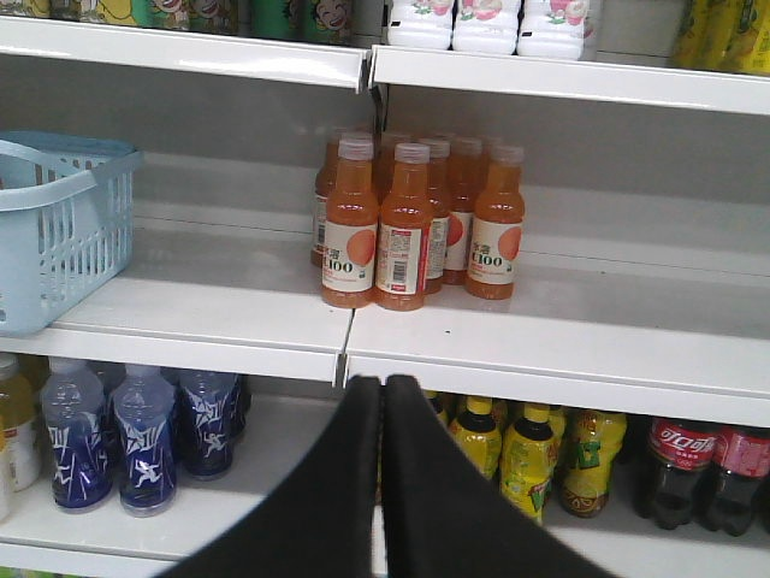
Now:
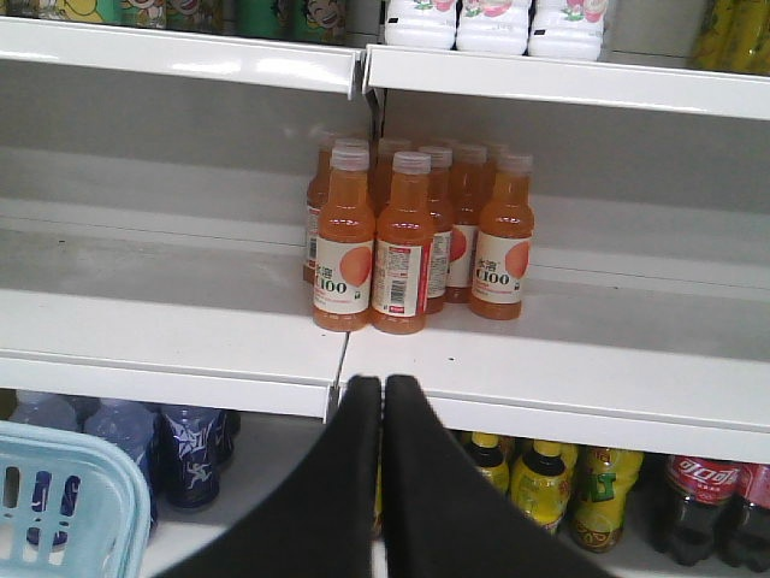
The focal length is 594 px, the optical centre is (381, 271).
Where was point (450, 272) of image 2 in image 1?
[447, 256]
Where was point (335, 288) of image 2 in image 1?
[341, 268]
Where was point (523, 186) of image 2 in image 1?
[515, 175]
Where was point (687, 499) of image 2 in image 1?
[668, 466]
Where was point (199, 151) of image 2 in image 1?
[213, 144]
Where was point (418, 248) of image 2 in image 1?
[417, 231]
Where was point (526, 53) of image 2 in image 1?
[515, 53]
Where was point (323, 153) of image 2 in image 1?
[330, 145]
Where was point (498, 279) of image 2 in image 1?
[492, 262]
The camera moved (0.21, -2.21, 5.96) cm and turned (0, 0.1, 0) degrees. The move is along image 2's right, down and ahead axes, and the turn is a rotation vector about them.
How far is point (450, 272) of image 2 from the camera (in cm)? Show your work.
Same point in image 1: (447, 256)
Lens distortion: small
Corrected for the turn = (447, 256) rotated by (0, -0.1, 0) degrees = (446, 256)
Shift in y = 256 − 272 = -16 px
Pixels from centre = 256 − 271 = -15 px
Depth = (focal length × move down − pixels from centre × move ahead) ÷ shift = (594 × (-2.21) − (-15) × 5.96) ÷ (-16) = (-1312.74 − (-89.4)) ÷ (-16) = -1223.34 ÷ (-16) = 76.5 cm
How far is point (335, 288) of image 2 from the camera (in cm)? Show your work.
Same point in image 1: (341, 268)
Lens distortion: small
Corrected for the turn = (341, 268) rotated by (0, -0.1, 0) degrees = (340, 268)
Shift in y = 268 − 288 = -20 px
Pixels from centre = 268 − 271 = -3 px
Depth = (focal length × move down − pixels from centre × move ahead) ÷ shift = (594 × (-2.21) − (-3) × 5.96) ÷ (-20) = (-1312.74 − (-17.88)) ÷ (-20) = -1294.86 ÷ (-20) = 64.7 cm
